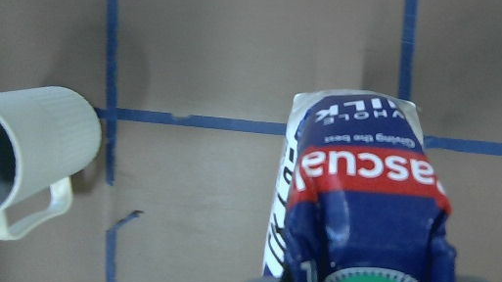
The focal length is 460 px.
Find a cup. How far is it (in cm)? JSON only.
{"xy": [38, 142], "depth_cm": 31.1}
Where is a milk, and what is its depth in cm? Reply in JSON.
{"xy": [363, 190], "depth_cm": 13.0}
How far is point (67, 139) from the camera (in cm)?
34.1
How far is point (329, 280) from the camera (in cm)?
11.6
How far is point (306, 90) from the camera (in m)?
0.36
